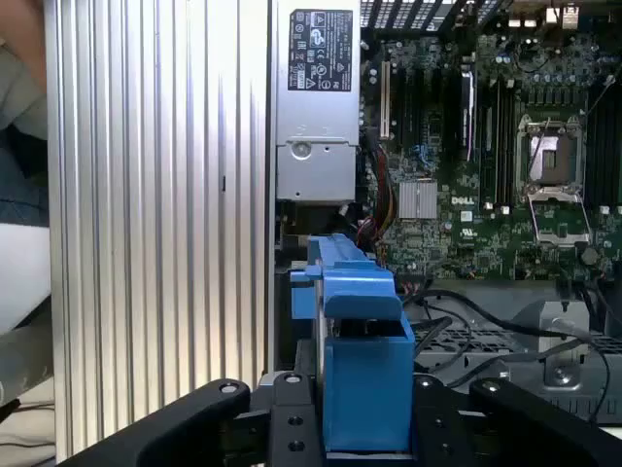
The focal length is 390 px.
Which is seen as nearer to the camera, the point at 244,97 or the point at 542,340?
the point at 542,340

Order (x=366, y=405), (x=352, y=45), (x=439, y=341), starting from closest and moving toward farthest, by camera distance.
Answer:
1. (x=366, y=405)
2. (x=352, y=45)
3. (x=439, y=341)

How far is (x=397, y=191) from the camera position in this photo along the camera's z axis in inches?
17.58

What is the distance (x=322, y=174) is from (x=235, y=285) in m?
0.224

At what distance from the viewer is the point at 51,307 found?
470mm

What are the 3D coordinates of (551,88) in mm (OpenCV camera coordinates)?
(281, -175, 443)

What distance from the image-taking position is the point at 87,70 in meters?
0.464

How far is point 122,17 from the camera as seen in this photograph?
466 mm

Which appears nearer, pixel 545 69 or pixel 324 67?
pixel 324 67

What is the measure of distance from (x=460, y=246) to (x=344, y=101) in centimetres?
24.2

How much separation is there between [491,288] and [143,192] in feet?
1.444

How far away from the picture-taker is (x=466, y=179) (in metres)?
0.449

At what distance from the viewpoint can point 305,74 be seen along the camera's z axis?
0.302 meters

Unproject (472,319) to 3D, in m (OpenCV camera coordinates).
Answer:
(0.196, 0.098, 0.463)

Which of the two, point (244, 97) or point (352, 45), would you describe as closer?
point (352, 45)

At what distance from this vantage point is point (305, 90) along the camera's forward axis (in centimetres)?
30.2

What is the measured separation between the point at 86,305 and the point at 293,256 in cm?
29.6

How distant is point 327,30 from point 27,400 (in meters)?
0.644

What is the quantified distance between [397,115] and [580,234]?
0.254 metres

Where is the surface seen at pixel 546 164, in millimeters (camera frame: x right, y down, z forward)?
(278, -87, 448)

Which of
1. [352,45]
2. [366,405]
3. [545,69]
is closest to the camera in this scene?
[366,405]

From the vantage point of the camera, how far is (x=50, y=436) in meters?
0.629

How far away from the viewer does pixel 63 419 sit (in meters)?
0.473
